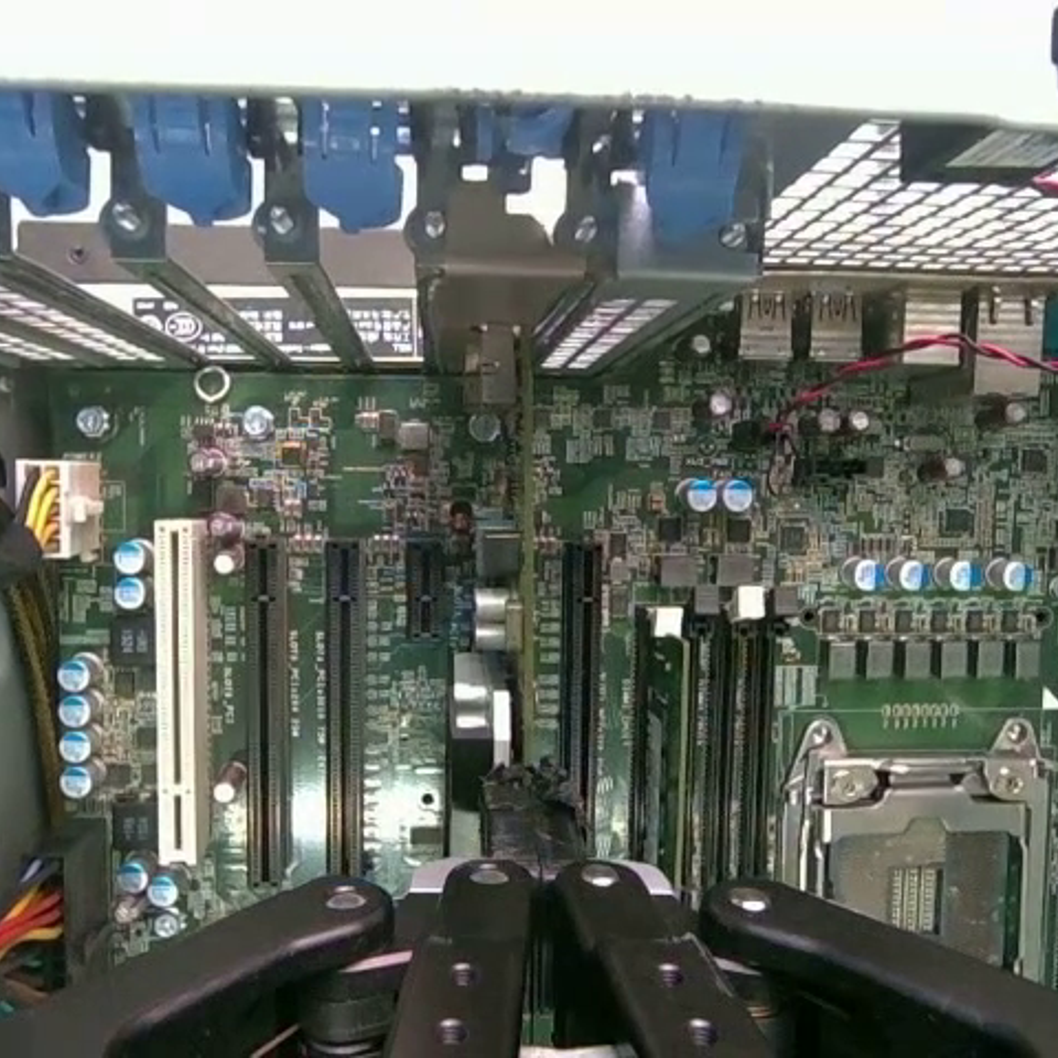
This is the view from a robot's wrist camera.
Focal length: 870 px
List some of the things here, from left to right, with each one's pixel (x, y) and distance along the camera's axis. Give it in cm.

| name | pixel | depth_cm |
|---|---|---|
| blue capacitor | [73, 710] | 21.7 |
| blue capacitor | [78, 781] | 21.8 |
| white power connector | [78, 508] | 20.3 |
| blue capacitor | [84, 671] | 21.8 |
| white PCI slot | [181, 605] | 21.2 |
| blue plastic clip | [192, 153] | 10.1 |
| black memory slot | [265, 565] | 22.1 |
| black memory slot | [344, 649] | 22.7 |
| blue plastic clip | [353, 175] | 10.5 |
| black memory slot | [424, 558] | 22.5 |
| blue plastic clip | [538, 131] | 10.8 |
| black memory slot | [580, 660] | 22.9 |
| blue plastic clip | [691, 162] | 10.5 |
| blue capacitor | [737, 497] | 22.3 |

